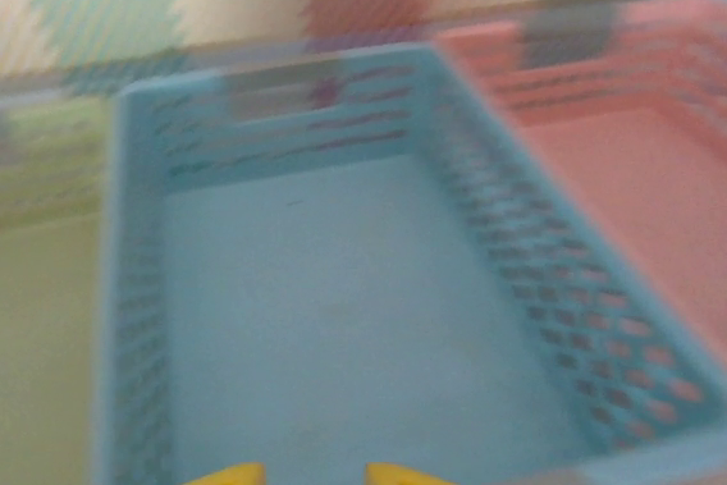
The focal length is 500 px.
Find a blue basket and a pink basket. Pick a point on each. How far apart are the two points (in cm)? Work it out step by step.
Blue basket: pixel (352, 279), depth ≈ 30.7 cm
Pink basket: pixel (615, 99), depth ≈ 39.7 cm
Gap in the image plane ≈ 26.3 cm
Depth gap = 39.7 − 30.7 = 9.0 cm
Total distance = √(gap in the image plane² + depth gap²) = √(26.3² + 9.0²) = 27.8 cm
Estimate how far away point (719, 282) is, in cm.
29.1
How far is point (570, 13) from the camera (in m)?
0.354
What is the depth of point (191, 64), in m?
0.361
